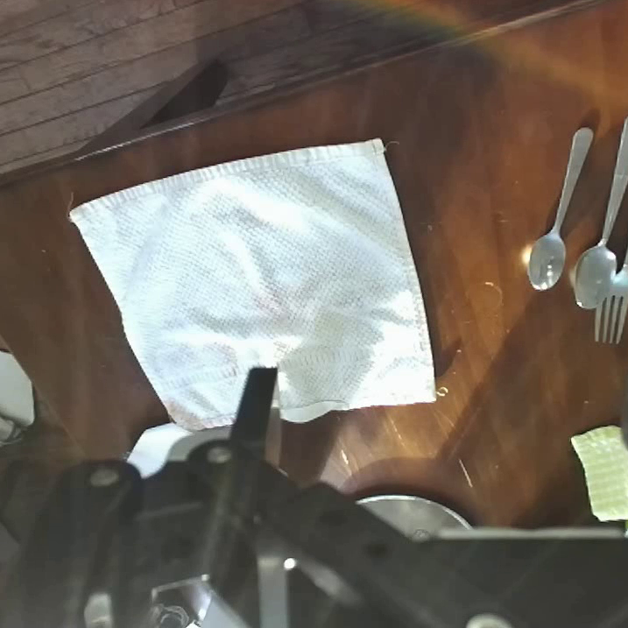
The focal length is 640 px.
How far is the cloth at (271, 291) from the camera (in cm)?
62.9
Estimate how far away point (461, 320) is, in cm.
59.3
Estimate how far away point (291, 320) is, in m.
0.61
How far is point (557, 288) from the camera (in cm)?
56.2
